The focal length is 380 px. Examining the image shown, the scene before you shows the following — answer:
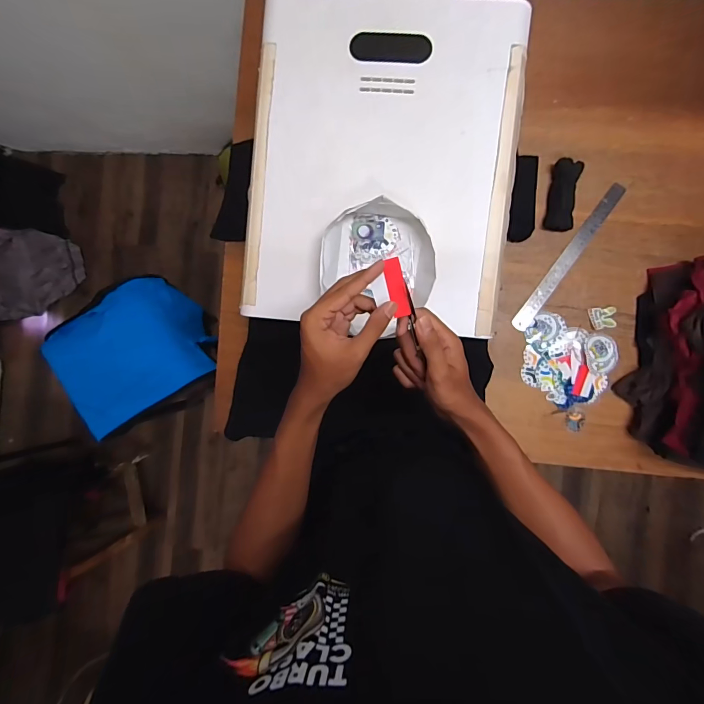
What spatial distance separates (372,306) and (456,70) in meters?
0.42

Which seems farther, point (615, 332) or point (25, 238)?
point (25, 238)

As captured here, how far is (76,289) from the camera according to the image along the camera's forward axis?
1639 millimetres

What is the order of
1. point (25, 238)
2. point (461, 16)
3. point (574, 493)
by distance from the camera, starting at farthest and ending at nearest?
point (25, 238)
point (574, 493)
point (461, 16)

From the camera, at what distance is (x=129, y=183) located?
163.6cm

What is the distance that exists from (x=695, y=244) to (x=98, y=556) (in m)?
1.85

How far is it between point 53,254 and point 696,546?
9.452 ft

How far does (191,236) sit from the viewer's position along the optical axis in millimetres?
1609

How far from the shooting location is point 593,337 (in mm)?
716

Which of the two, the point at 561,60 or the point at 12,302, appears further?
the point at 12,302

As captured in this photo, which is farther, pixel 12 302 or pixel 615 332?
pixel 12 302

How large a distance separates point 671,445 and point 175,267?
5.466ft

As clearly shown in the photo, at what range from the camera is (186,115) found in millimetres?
1542

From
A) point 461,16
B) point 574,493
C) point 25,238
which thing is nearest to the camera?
point 461,16

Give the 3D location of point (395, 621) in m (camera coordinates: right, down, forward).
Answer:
(0.057, 0.352, 0.495)

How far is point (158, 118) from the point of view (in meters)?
1.56

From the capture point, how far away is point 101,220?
1637mm

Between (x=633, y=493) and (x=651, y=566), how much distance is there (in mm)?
296

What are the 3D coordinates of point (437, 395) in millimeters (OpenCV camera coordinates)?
(92, 47, 408)

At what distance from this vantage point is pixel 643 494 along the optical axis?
1.48 meters

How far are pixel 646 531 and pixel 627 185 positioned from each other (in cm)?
143.5

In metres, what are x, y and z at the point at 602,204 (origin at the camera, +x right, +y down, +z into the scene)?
(0.473, -0.279, 0.712)

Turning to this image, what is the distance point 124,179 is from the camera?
164.1 centimetres
